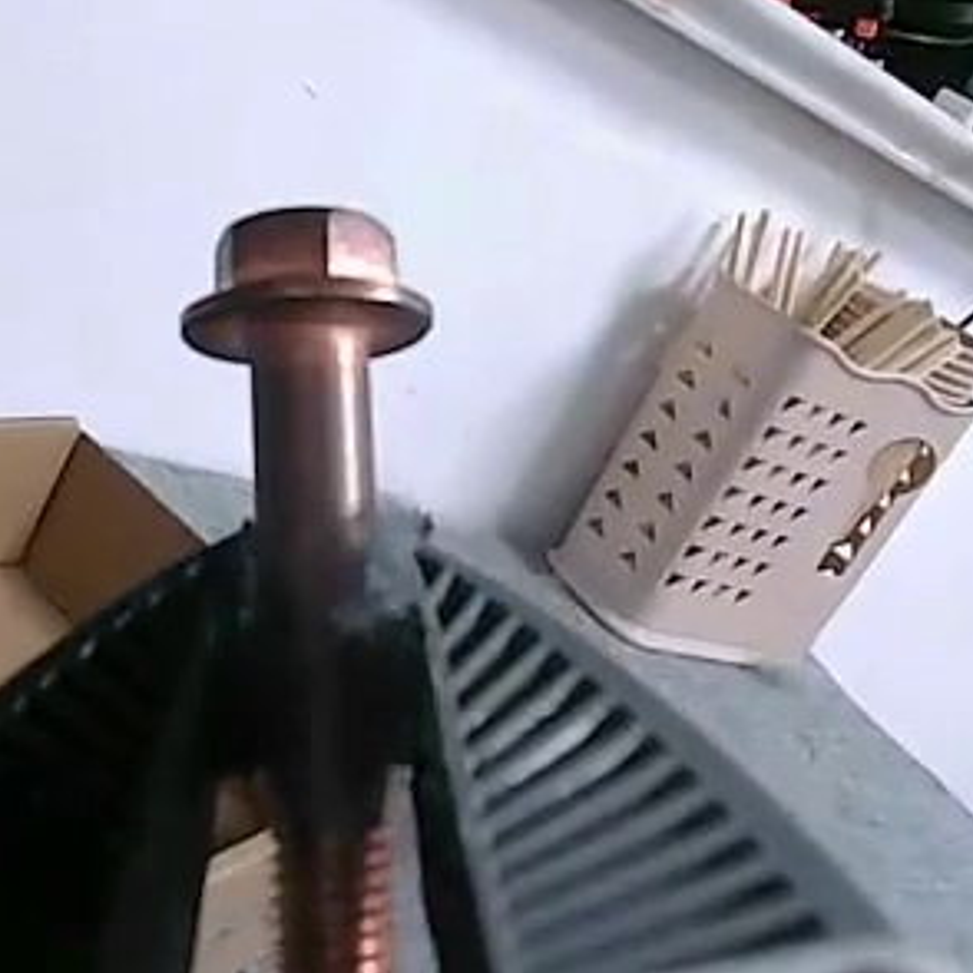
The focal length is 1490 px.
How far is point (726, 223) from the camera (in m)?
0.652
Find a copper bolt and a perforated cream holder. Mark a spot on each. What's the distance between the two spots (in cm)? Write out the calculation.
Copper bolt: pixel (309, 306), depth ≈ 10.7 cm
Perforated cream holder: pixel (772, 458), depth ≈ 63.0 cm
Offset across the image ≈ 18.4 cm
Depth offset = 63.0 - 10.7 = 52.3 cm
Distance = sqrt(offset across the image^2 + depth offset^2) = sqrt(18.4^2 + 52.3^2) = 55.4 cm
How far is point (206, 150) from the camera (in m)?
0.517
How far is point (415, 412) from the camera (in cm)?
61.9
